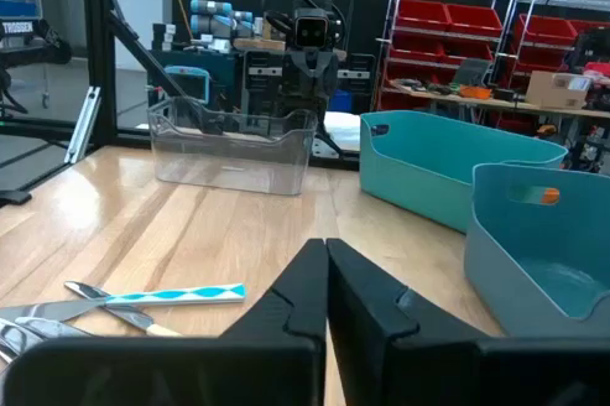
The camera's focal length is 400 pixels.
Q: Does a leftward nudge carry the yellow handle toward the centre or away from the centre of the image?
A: Away from the centre
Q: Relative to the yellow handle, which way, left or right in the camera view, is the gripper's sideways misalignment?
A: Right
